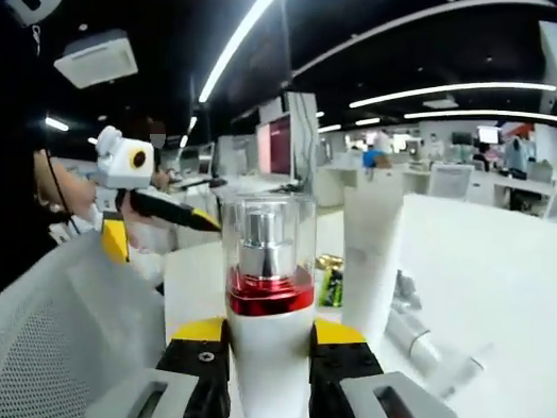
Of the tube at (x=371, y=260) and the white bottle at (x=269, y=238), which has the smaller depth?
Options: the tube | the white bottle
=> the white bottle
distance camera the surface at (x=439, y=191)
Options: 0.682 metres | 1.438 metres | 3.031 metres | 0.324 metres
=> 1.438 metres
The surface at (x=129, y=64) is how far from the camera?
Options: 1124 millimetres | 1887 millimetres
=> 1887 millimetres
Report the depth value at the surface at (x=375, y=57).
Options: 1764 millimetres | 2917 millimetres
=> 2917 millimetres
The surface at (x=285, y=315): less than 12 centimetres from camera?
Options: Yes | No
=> Yes
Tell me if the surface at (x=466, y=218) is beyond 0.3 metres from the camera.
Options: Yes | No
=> Yes
